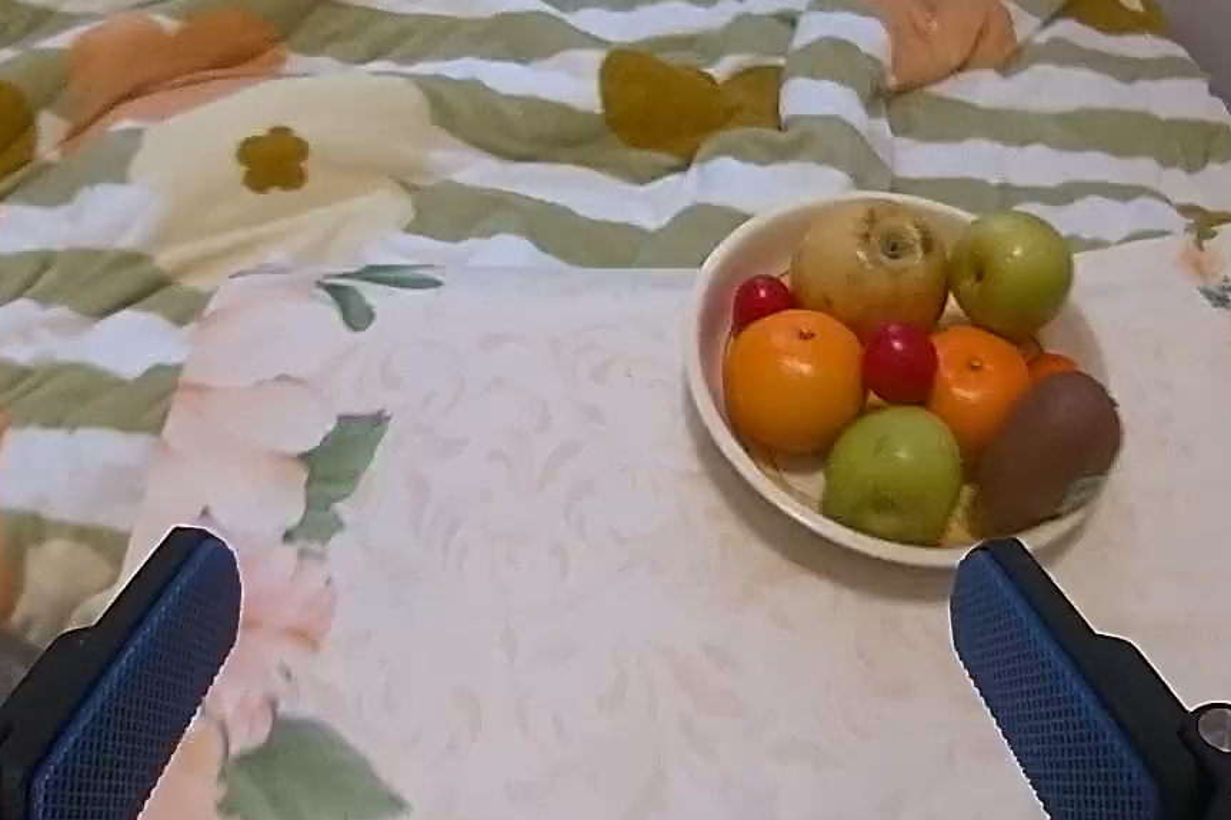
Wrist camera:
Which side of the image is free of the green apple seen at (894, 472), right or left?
Left.
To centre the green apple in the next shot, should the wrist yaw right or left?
Right.
